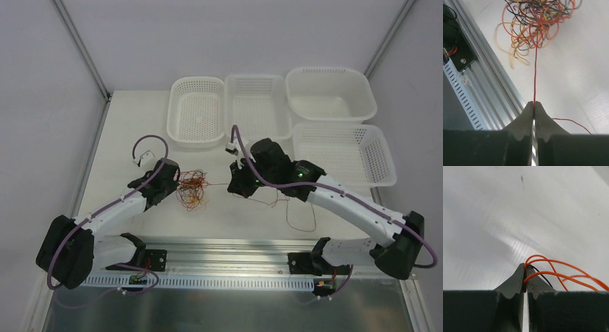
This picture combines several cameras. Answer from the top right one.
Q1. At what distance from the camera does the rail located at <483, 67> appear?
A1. 42.1 cm, roughly.

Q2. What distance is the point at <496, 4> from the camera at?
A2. Roughly 41.1 cm from the viewpoint.

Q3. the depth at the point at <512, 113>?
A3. 38.5 cm.

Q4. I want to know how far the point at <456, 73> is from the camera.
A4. Approximately 45.2 cm.

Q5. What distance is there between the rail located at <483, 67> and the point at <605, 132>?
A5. The distance is about 33.6 cm.

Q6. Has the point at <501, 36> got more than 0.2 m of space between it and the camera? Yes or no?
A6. Yes.

